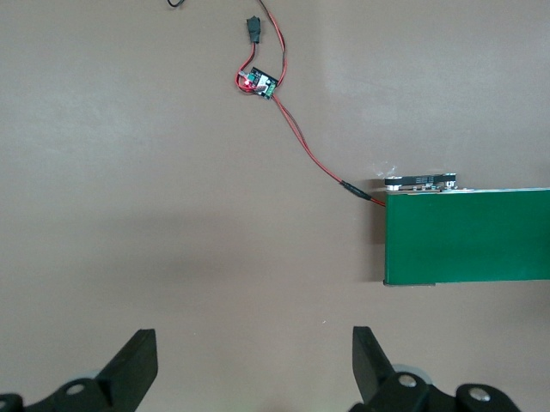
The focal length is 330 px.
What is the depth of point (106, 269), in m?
0.631
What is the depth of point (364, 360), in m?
0.129
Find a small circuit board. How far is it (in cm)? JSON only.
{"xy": [266, 83], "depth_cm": 55.1}
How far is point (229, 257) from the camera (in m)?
0.618
